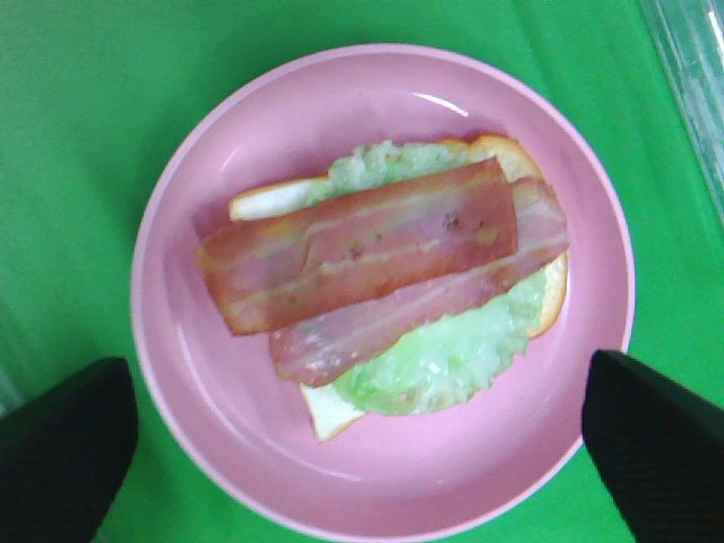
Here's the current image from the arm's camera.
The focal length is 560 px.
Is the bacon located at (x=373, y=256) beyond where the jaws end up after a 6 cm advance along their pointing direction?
Yes.
